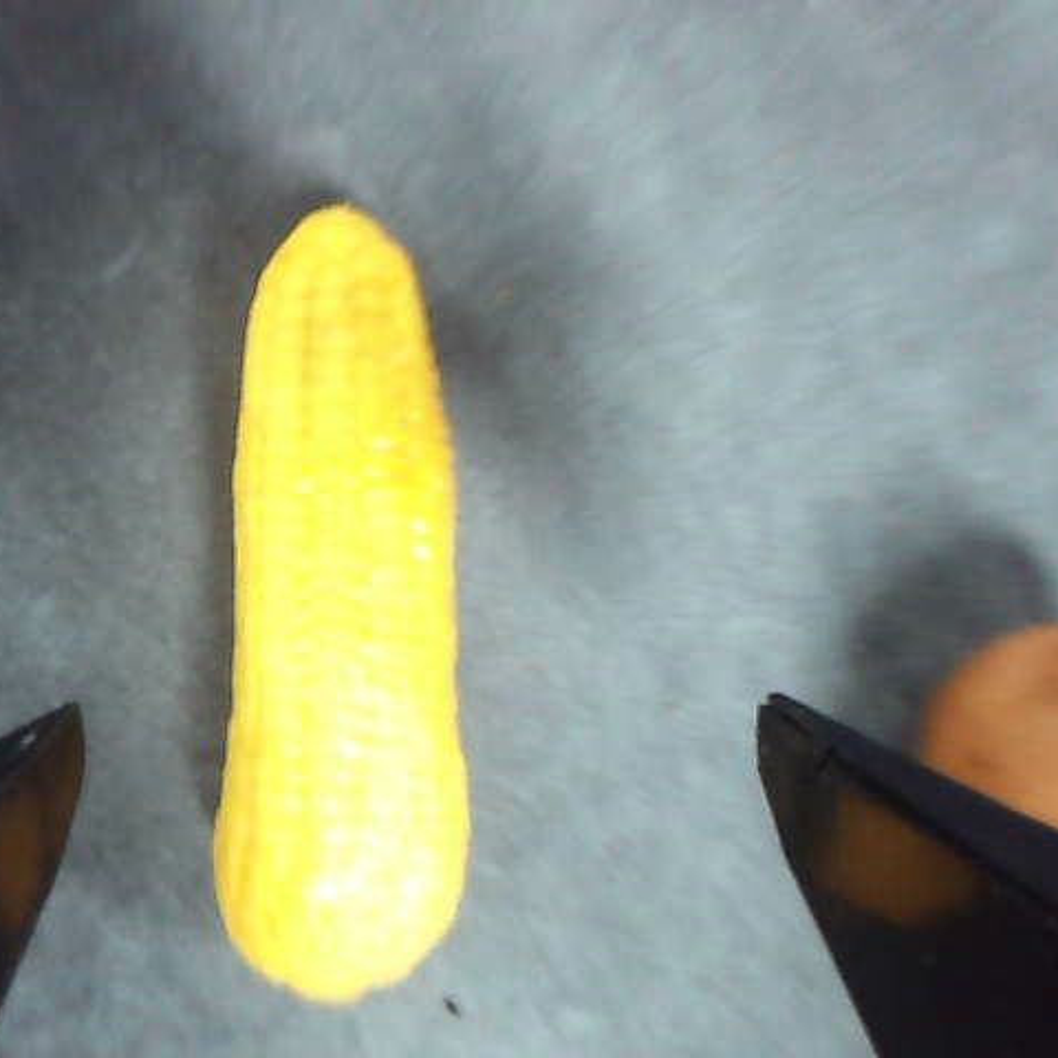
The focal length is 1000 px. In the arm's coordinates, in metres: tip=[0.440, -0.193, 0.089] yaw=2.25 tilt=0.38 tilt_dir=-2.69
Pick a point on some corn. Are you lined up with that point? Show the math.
Corn: pixel (342, 607)
Going straight down, the gripper lands at: (404, 690)
Offset right in the picture ~ -0.011 m
Offset up in the picture ~ 0.014 m
Picture right, in the arm's axes = (cos(yaw), sin(yaw)) = (cos(2.25), sin(2.25)) = (-0.628, 0.778)
Picture up, in the arm's axes = (-sin(yaw), cos(yaw)) = (-0.778, -0.628)
Move = offset right * picture right + offset up * picture up = -0.011 * (-0.628, 0.778) + 0.014 * (-0.778, -0.628) = (-0.004, -0.017) m
Target = tip + move = (0.440, -0.193) + (-0.004, -0.017) = (0.436, -0.210) m
Length of the move = sqrt((-0.004)**2 + (-0.017)**2) = 0.017 m
Lined up (within 0.02 m)? 0.017 < 0.02, so yes
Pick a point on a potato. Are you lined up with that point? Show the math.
Potato: pixel (1034, 715)
Going straight down, the gripper lands at: (404, 690)
Offset right in the picture ~ 0.112 m
Offset up in the picture ~ -0.007 m
Picture right, in the arm's axes = (cos(yaw), sin(yaw)) = (cos(2.25), sin(2.25)) = (-0.628, 0.778)
Picture up, in the arm's axes = (-sin(yaw), cos(yaw)) = (-0.778, -0.628)
Move = offset right * picture right + offset up * picture up = 0.112 * (-0.628, 0.778) + (-0.007) * (-0.778, -0.628) = (-0.065, 0.092) m
Target = tip + move = (0.440, -0.193) + (-0.065, 0.092) = (0.375, -0.101) m
Length of the move = sqrt((-0.065)**2 + 0.092**2) = 0.113 m
Lined up (within 0.02 m)? 0.113 >= 0.02, so no
